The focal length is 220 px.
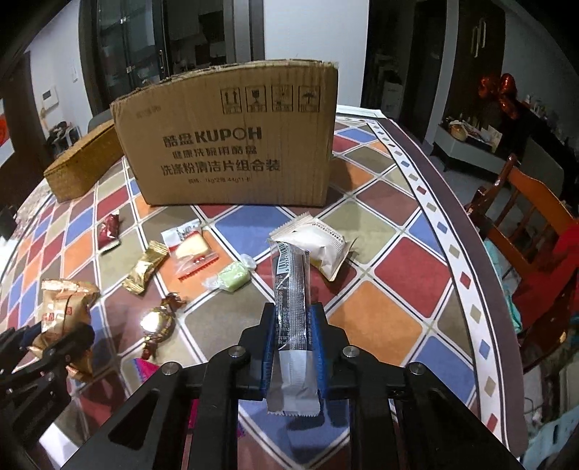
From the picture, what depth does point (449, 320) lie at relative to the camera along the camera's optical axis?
0.15 m

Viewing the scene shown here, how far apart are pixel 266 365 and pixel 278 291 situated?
0.165 feet

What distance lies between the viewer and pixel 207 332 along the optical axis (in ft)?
0.51

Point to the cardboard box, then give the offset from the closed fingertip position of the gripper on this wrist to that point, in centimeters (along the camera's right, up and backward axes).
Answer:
[231, 144], offset (-5.7, 13.2, -5.4)

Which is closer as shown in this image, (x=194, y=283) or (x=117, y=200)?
(x=194, y=283)

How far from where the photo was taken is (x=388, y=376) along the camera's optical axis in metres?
0.06

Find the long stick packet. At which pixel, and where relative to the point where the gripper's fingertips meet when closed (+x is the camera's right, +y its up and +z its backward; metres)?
[293, 310], offset (-0.001, 0.007, 0.024)

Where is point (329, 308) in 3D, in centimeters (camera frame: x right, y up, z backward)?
(2.8, -4.6, -16.8)

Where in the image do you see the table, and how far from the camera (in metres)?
[391,289], 0.177 metres

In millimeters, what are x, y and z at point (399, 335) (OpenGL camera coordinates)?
(83, -67, -151)

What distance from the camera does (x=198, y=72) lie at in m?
0.13

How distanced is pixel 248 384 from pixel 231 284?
0.389 ft

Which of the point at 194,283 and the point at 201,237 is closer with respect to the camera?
the point at 194,283

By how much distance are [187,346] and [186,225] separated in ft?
0.40

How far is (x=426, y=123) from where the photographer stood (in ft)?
6.58

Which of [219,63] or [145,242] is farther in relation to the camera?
[219,63]

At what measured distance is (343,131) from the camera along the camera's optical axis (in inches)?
15.81

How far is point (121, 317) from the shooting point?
155 mm

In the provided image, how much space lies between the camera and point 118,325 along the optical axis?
0.490 feet

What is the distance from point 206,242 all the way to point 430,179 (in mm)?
330
